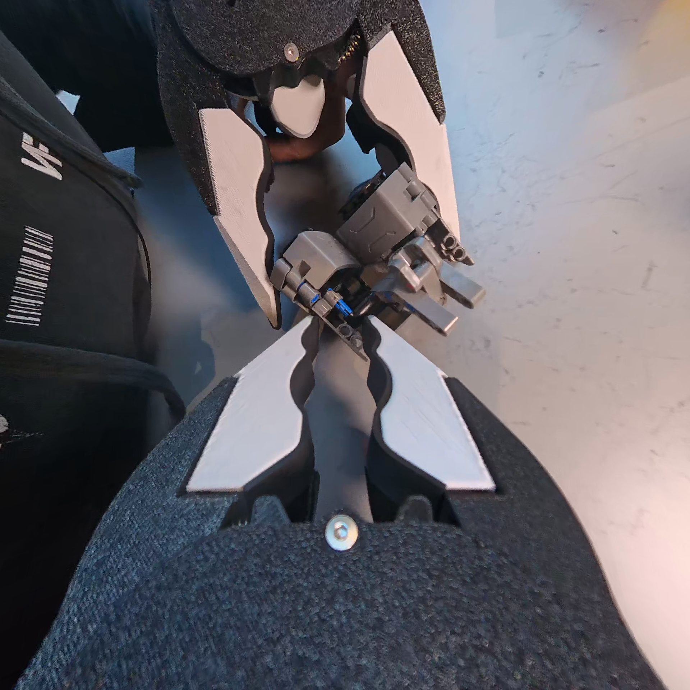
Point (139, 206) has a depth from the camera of 24 cm.
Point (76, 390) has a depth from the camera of 12 cm.
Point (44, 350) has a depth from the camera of 12 cm.
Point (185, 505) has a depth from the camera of 6 cm.
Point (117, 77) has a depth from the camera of 23 cm.
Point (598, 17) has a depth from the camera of 20 cm.
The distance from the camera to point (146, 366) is 15 cm.
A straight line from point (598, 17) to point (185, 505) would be 36 cm long.
